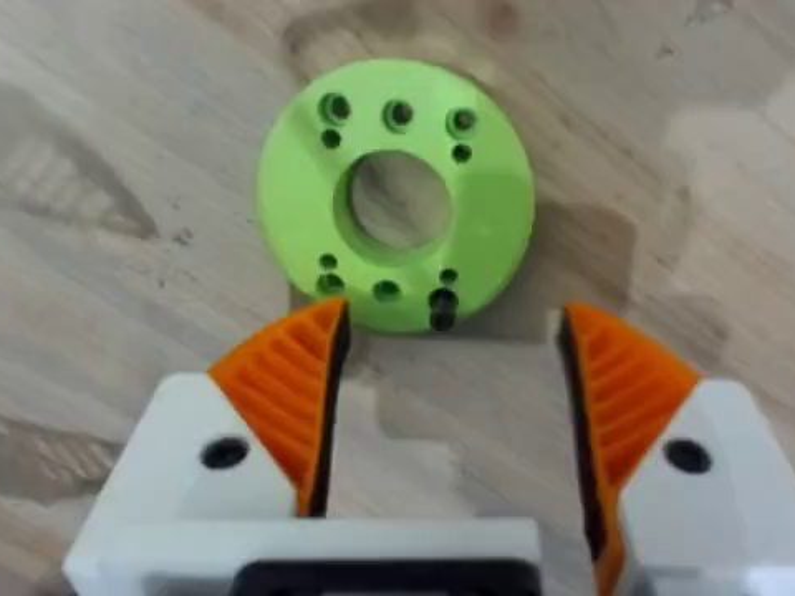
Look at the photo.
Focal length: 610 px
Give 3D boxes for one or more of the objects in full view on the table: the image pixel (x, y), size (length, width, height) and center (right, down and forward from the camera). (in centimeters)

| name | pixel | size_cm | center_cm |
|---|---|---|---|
| green ring-shaped plastic part | [434, 115] | [8.5, 8.5, 2.0] | [0.0, -3.3, 20.1] |

